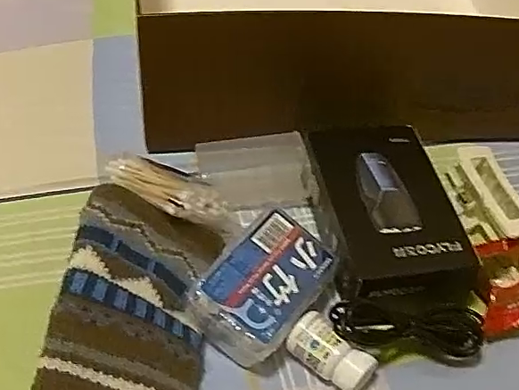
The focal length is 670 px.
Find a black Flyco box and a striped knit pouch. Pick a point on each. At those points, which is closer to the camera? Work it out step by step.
Black Flyco box: at (387, 212), depth: about 39.5 cm
Striped knit pouch: at (119, 361), depth: about 33.5 cm
Compare the depths: 33.5 < 39.5
Closer to the camera: striped knit pouch
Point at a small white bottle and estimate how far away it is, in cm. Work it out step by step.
Location: (312, 341)
Edge pixels: (294, 324), (366, 383)
Size in the image = sqrt((366 - 294)^2 + (383 - 324)^2) = 93 px
Actual size: about 5.2 cm
Depth = focal length * actual size / size in the image = 670 * 5.2 / 93 = 37.5 cm
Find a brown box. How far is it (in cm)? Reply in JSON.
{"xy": [426, 39], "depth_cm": 41.2}
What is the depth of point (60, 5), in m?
0.586
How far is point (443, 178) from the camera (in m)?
0.478
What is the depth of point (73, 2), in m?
0.590
